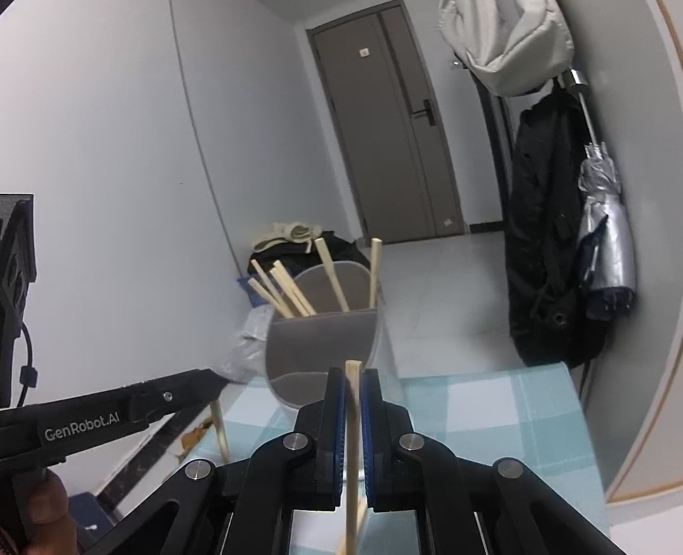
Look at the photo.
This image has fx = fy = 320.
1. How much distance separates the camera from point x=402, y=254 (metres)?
Approximately 2.266 metres.
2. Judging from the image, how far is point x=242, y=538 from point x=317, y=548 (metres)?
Somewhere around 0.221 metres.
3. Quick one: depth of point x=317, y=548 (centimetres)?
Somewhere near 18.9 centimetres.
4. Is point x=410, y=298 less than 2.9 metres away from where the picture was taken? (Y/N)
Y.
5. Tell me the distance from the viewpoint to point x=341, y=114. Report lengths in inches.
Approximately 92.8 inches.
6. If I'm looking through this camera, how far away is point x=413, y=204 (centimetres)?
Depth: 245.8 centimetres.
